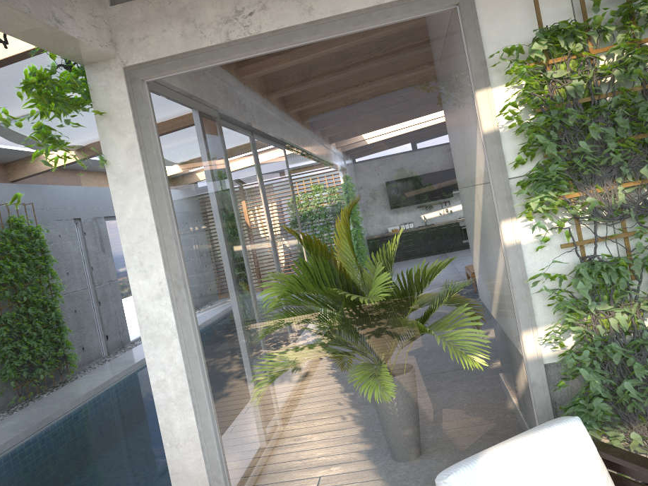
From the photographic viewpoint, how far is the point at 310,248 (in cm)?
326

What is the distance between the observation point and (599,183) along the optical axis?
2.89 m

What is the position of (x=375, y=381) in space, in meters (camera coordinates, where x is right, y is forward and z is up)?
(0.27, 3.27, -0.72)

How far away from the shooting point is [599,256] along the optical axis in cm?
306

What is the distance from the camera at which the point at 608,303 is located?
294cm

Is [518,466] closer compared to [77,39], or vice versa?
[518,466]

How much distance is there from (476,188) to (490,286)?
0.50 metres

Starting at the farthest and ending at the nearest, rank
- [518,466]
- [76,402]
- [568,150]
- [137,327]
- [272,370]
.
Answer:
[137,327] → [76,402] → [272,370] → [568,150] → [518,466]

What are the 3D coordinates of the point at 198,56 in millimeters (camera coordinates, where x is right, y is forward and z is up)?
(-652, 3226, 966)

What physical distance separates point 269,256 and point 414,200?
31.9 inches

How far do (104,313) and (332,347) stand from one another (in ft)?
28.9

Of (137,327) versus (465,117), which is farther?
(137,327)

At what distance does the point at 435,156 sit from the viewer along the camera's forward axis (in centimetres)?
315

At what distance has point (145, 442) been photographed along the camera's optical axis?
5948mm

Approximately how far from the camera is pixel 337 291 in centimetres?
326

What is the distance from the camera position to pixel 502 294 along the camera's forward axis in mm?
3149

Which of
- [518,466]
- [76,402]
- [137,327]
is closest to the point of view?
[518,466]

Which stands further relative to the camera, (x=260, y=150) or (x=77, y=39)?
(x=260, y=150)

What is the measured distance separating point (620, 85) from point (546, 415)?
5.41 feet

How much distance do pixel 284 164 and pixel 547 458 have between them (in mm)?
1842

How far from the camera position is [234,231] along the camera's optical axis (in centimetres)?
331

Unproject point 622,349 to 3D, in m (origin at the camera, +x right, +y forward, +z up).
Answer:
(1.36, 2.85, -0.48)

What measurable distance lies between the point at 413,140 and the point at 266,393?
60.3 inches
